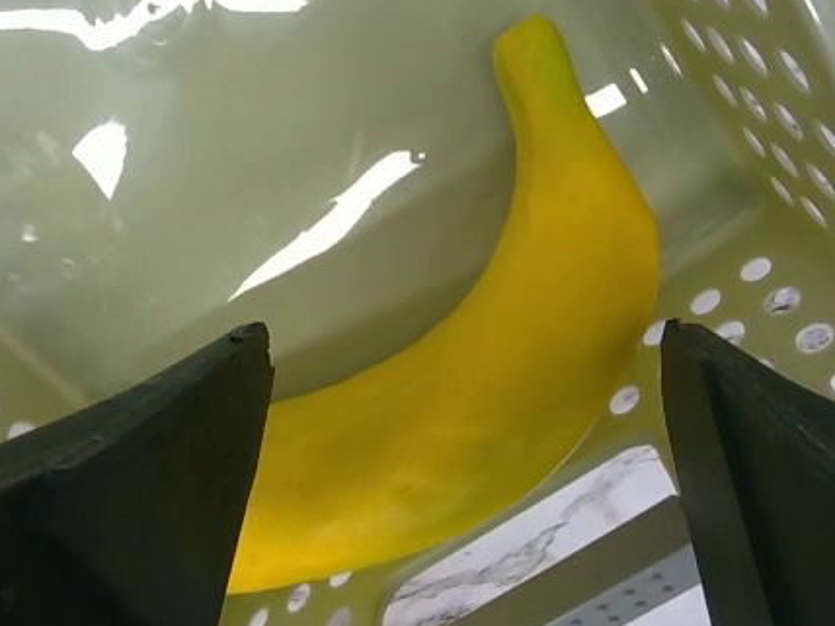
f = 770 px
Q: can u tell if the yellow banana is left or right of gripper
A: Left
